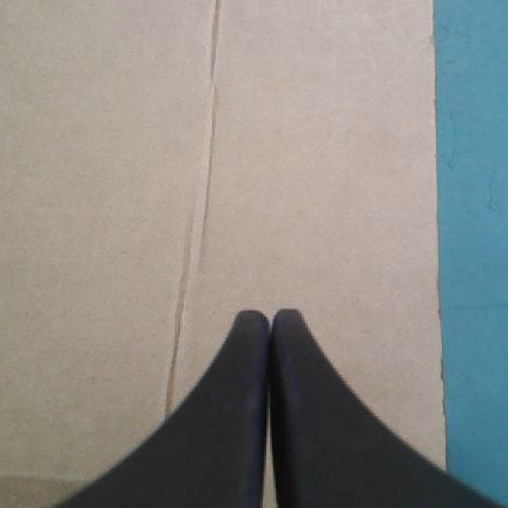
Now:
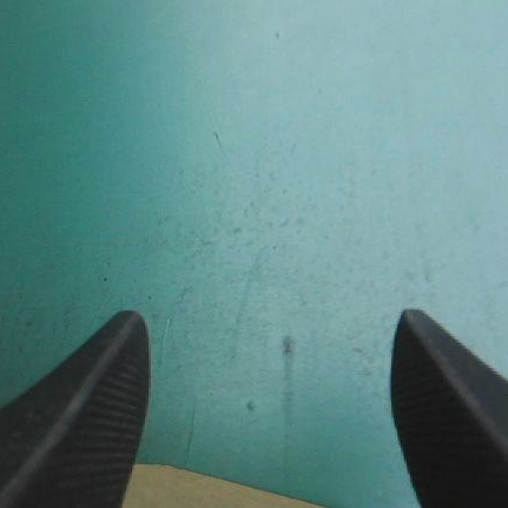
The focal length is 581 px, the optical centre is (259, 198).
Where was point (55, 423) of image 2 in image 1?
on the gripper
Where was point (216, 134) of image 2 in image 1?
out of view
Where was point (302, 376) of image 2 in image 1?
out of view
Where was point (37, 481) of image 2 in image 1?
on the gripper
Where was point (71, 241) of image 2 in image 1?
out of view
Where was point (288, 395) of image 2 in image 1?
out of view
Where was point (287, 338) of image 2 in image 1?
out of view
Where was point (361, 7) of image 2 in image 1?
out of view
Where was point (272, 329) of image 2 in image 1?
out of view
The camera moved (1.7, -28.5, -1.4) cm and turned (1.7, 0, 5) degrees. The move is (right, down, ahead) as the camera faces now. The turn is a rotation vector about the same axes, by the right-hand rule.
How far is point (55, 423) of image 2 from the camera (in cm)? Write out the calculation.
In image 1: it moves with the camera, so can't triangulate
Depth by eye ≈ 7.8 cm
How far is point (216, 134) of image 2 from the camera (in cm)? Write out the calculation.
In image 1: out of view, so can't triangulate
Depth by eye ≈ 39.5 cm
